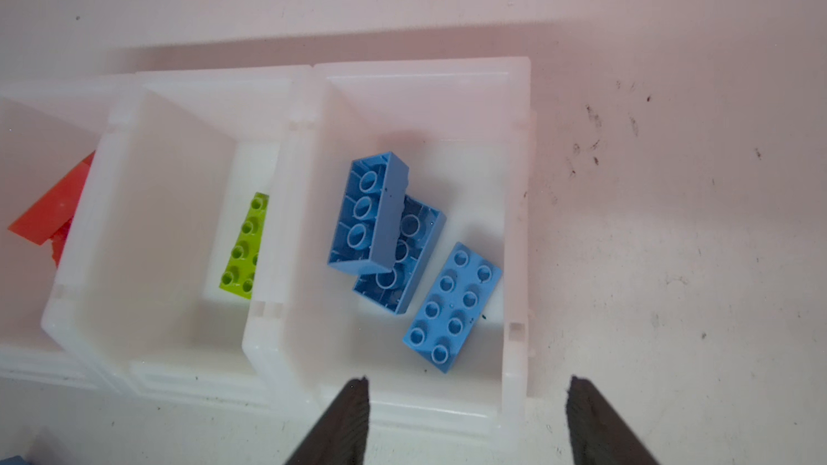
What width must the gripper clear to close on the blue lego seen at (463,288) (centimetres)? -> Approx. 3.1 centimetres.
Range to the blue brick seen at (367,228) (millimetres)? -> Approx. 206 millimetres.
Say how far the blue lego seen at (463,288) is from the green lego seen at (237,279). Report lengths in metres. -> Approx. 0.149 metres.
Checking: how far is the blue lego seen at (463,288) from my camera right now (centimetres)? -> Approx. 21.9 centimetres.
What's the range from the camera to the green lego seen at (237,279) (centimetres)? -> Approx. 24.3 centimetres.
